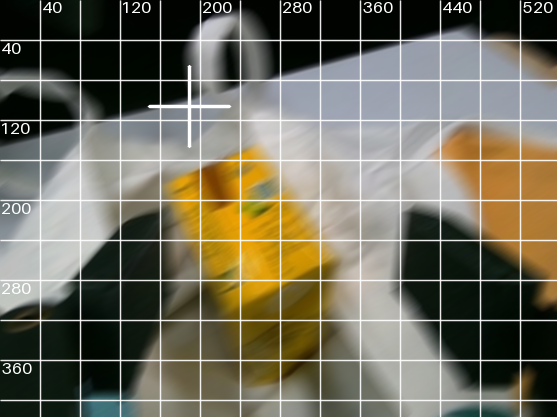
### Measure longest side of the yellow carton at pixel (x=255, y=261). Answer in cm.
About 9.8 cm, I think.

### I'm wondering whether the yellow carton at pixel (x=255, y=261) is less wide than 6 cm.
yes

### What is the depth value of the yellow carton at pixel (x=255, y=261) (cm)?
About 12.6 cm from the camera.

